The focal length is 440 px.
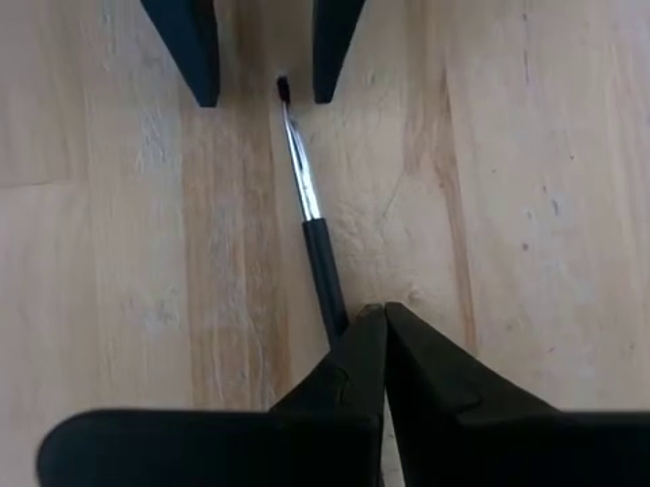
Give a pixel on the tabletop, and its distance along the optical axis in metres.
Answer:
(578,203), 0.101 metres

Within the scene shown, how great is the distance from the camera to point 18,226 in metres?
0.10

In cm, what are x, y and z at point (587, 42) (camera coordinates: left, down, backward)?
(-6.2, -4.8, -10.2)

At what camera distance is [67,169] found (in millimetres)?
95

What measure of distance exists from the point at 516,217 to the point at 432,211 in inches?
0.78

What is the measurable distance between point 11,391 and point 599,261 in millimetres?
133

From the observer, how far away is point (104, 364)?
0.09 meters

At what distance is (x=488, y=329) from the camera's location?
99 mm

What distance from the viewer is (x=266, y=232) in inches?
3.77

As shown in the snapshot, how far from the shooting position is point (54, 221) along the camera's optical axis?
9.4cm

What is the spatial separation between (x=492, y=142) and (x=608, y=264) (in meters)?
0.04

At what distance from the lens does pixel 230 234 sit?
0.311ft

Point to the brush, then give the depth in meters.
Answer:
(312, 215), 0.094 meters

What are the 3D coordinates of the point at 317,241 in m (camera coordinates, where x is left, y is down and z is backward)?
(0.002, 0.000, -0.093)

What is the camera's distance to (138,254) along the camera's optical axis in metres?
0.09

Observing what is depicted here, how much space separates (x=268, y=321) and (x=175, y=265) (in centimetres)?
2.3
